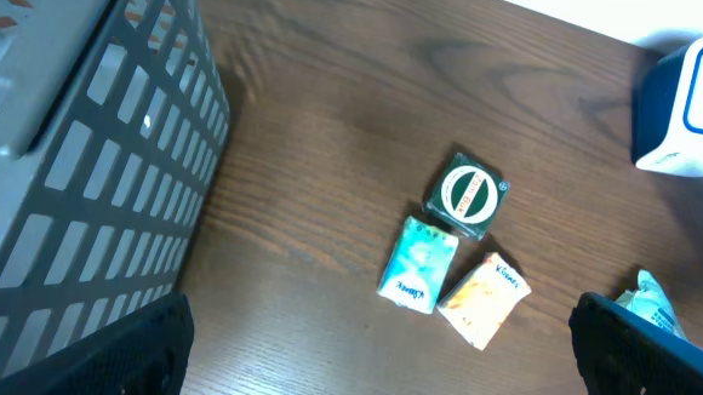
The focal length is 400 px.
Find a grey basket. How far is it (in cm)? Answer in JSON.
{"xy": [110, 109], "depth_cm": 16.3}
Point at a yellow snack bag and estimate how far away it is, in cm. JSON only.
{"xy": [479, 303], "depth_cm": 35.2}
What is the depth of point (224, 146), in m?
0.389
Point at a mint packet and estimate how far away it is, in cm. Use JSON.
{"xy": [426, 247], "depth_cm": 35.8}
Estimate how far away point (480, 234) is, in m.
0.374
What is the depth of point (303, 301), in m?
0.366
